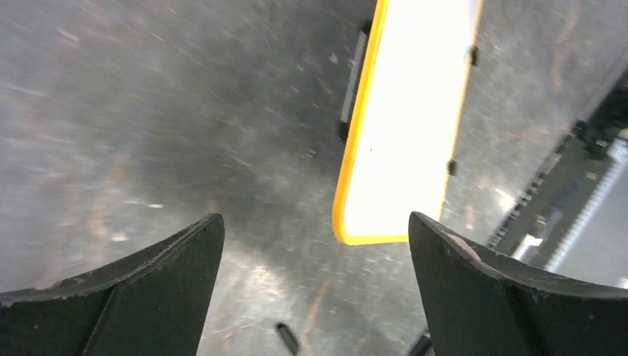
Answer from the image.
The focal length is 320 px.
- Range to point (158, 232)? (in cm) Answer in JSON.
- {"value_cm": 34.0}
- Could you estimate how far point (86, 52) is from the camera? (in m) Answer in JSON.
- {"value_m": 0.315}
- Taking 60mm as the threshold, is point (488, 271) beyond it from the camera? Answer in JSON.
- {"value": true}
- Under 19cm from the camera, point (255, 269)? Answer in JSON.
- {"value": false}
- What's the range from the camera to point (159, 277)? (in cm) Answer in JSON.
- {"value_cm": 8.9}
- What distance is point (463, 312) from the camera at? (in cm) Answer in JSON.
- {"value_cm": 9.2}
